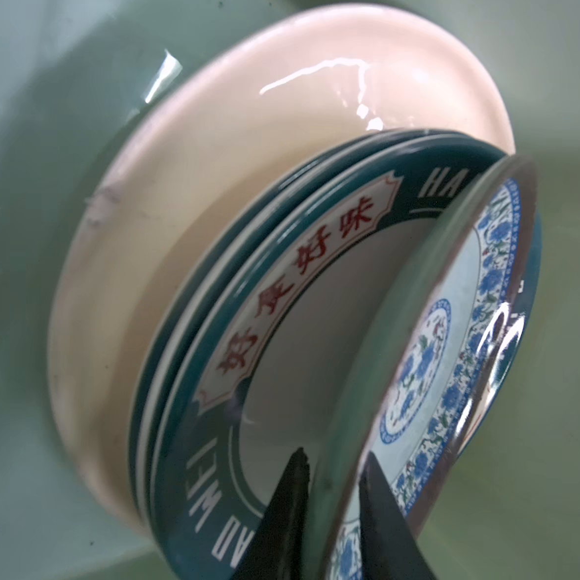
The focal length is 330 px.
camera to the pale plate at <349, 69> distance pls
Give it in inches. Round it. Tell me briefly. About 3 in from the camera.
Give the two-axis move, ignoring depth, that centers the gripper on the pale plate at <349, 69>. Give it in inches. Round it. Answer in a sentence. Translate 0 in right and 4 in up.
